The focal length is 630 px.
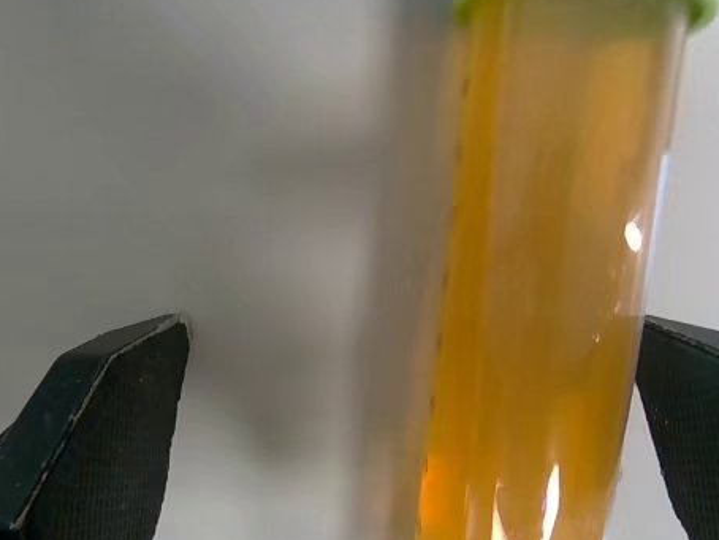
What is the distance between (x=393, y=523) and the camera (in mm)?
109

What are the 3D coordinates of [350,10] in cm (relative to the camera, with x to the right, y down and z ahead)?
(-0.1, -4.1, 10.0)

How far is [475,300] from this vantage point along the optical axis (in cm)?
8.5

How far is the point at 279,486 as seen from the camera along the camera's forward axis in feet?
0.348

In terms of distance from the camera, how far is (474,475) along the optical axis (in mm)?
87

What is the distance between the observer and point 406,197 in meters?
0.104

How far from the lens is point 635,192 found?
3.21 inches

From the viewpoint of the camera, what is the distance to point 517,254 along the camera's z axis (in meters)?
0.082

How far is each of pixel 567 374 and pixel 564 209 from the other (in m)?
0.021

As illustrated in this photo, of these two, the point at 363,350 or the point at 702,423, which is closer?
the point at 702,423

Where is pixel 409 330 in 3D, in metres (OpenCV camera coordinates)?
(0.008, 0.010, 0.107)

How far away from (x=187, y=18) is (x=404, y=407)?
73 mm

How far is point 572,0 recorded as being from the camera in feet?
0.249

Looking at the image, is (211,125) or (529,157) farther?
(211,125)

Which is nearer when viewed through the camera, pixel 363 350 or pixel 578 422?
pixel 578 422

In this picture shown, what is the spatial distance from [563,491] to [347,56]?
0.073 metres

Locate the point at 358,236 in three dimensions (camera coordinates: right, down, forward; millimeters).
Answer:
(0, -5, 103)

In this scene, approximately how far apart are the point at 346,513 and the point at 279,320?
0.118ft

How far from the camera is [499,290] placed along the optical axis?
0.083 meters

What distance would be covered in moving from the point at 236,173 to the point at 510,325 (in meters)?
0.049

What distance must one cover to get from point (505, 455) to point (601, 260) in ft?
0.095
